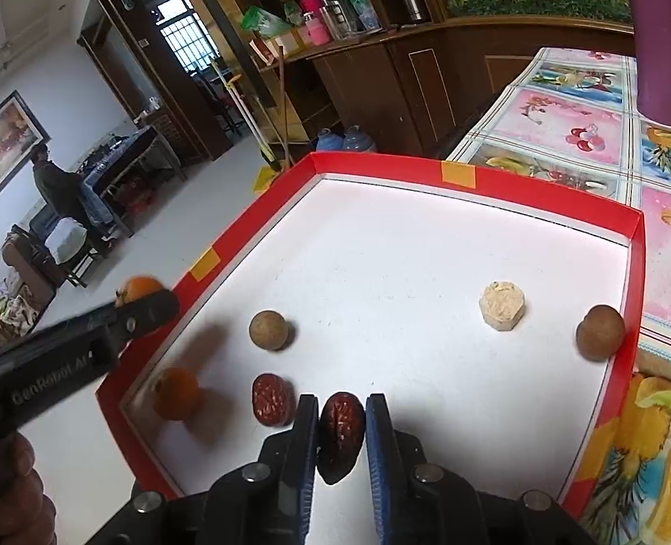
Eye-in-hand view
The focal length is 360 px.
lens-to-point x=189, y=129 distance (metres): 3.25
sensor-to-point x=588, y=118 distance (metres): 0.28
foreground pick, point x=319, y=237 vs point x=579, y=71: point x=319, y=237
front-most of point x=64, y=432, point x=46, y=188: point x=64, y=432
distance point x=189, y=129 to point x=319, y=237 (metres): 3.66
